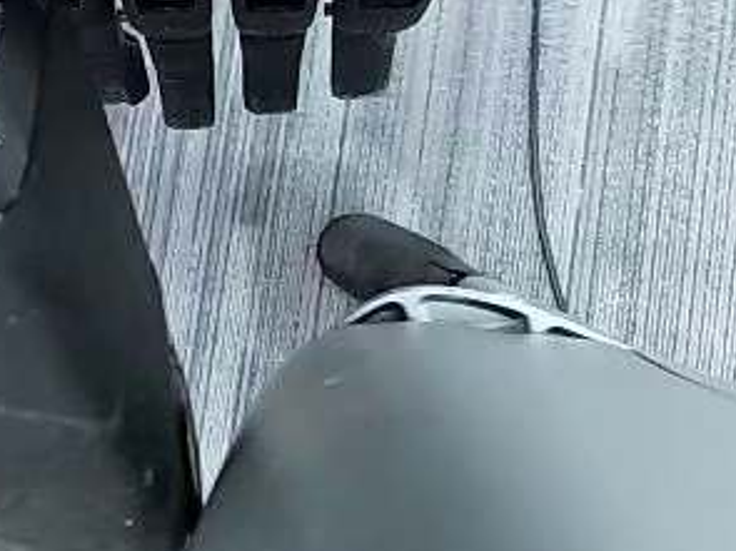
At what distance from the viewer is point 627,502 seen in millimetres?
89

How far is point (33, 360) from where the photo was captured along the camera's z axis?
0.070m

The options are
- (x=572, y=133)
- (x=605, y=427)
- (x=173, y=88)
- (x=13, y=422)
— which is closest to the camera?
(x=13, y=422)

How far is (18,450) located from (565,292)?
538 mm

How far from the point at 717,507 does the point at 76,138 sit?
7.7 cm

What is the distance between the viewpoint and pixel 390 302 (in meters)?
0.155

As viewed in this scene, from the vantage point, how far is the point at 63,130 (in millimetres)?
63

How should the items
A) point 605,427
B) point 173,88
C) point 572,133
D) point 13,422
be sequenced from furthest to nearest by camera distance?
1. point 572,133
2. point 173,88
3. point 605,427
4. point 13,422

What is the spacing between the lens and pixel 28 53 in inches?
2.25

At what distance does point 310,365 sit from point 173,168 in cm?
50.0

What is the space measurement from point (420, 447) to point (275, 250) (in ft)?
1.650

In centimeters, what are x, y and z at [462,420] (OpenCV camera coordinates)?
(1.1, 1.7, 10.1)

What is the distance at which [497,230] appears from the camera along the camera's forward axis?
1.927 feet

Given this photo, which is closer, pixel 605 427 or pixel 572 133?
pixel 605 427

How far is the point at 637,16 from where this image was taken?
579 millimetres

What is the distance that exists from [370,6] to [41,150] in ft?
0.214

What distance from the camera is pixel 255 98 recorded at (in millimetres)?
154

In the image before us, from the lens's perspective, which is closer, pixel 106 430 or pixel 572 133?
pixel 106 430

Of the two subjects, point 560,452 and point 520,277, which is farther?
point 520,277

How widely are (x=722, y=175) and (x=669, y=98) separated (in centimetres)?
6.3

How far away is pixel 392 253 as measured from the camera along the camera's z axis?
1.832 ft

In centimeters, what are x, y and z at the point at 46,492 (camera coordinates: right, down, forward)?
(-3.7, 2.5, 8.5)

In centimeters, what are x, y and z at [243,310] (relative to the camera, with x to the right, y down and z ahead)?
(-9.8, 2.8, 59.3)
